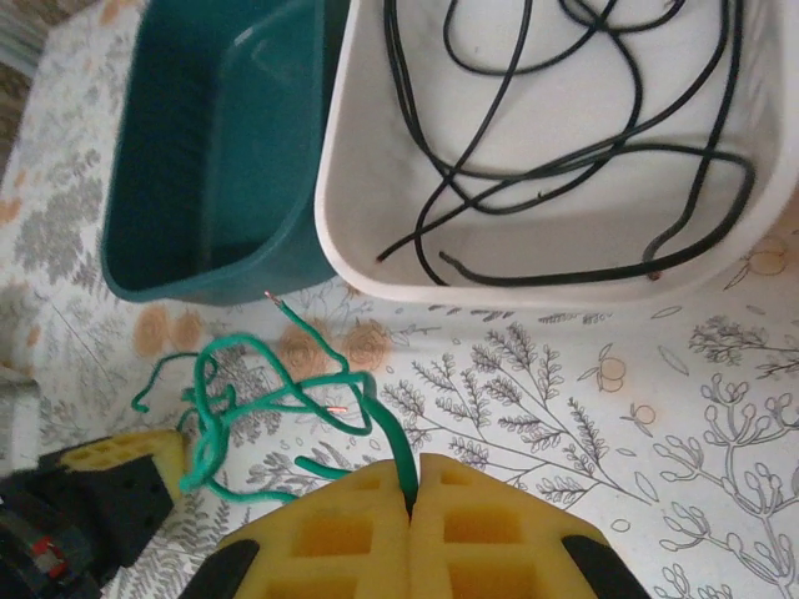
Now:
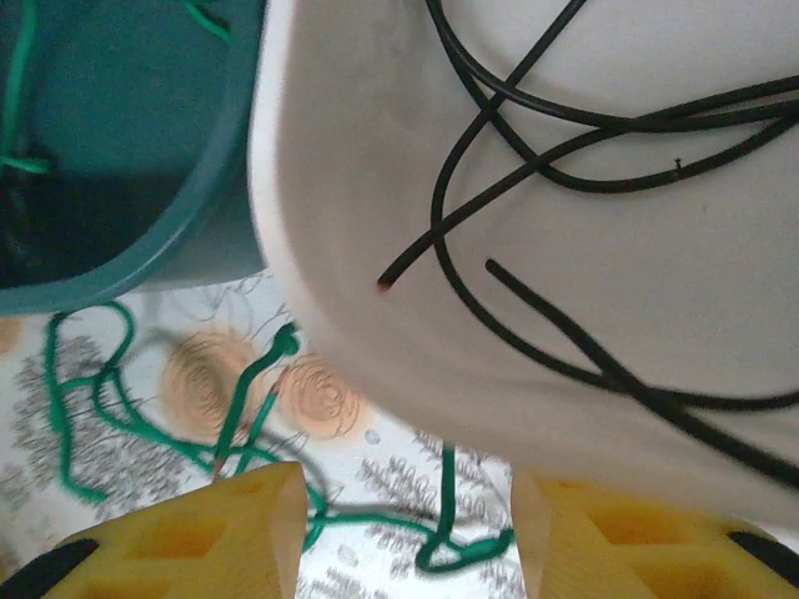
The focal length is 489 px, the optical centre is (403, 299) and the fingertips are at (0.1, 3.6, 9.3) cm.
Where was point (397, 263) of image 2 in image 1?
[389, 249]
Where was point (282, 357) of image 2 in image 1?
[343, 330]
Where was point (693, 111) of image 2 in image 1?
[552, 166]
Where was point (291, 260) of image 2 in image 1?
[333, 248]
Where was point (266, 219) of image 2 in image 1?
[318, 228]
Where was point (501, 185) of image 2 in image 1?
[451, 213]
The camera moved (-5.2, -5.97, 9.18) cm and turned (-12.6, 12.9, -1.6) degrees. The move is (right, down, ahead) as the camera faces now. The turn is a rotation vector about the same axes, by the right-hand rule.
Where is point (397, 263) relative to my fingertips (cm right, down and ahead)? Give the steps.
Same point in image 1: (389, 249)
Lens distortion: small
Without the rotation = (389, 249) rotated by (12.6, -12.9, 1.6) degrees = (275, 130)
Shift in y = 130 − 263 = -133 px
Pixels from centre = 130 − 299 = -169 px
Depth = (focal length × move down − pixels from centre × move ahead) ÷ shift = (489 × (-5.97) − (-169) × 9.18) ÷ (-133) = (-2919.33 − (-1551.42)) ÷ (-133) = -1367.91 ÷ (-133) = 10.3 cm
Right of the camera = (x − centre x) × depth ÷ focal length = (397 − 403) × 10.3 ÷ 489 = -0.1 cm
Down from the camera = (y − centre y) × depth ÷ focal length = (263 − 299) × 10.3 ÷ 489 = -0.8 cm
Offset = (right, down, depth) − fingertips = (-0.1, -0.8, 10.3) − (0.1, 3.6, 9.3) = (-0.2, -4.4, 1.0) cm
Would closing now pinch that exact spot? no
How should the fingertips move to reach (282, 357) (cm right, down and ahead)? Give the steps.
Same point in image 1: (343, 330)
Lens distortion: small
Without the rotation = (343, 330) rotated by (12.6, -12.9, 1.6) degrees = (225, 217)
Shift in y = 217 − 357 = -140 px
Pixels from centre = 217 − 299 = -82 px
Depth = (focal length × move down − pixels from centre × move ahead) ÷ shift = (489 × (-5.97) − (-82) × 9.18) ÷ (-140) = (-2919.33 − (-752.76)) ÷ (-140) = -2166.57 ÷ (-140) = 15.5 cm
Right of the camera = (x − centre x) × depth ÷ focal length = (282 − 403) × 15.5 ÷ 489 = -3.8 cm
Down from the camera = (y − centre y) × depth ÷ focal length = (357 − 299) × 15.5 ÷ 489 = 1.8 cm
Offset = (right, down, depth) − fingertips = (-3.8, 1.8, 15.5) − (0.1, 3.6, 9.3) = (-3.9, -1.8, 6.2) cm
Would closing now pinch that exact spot? no
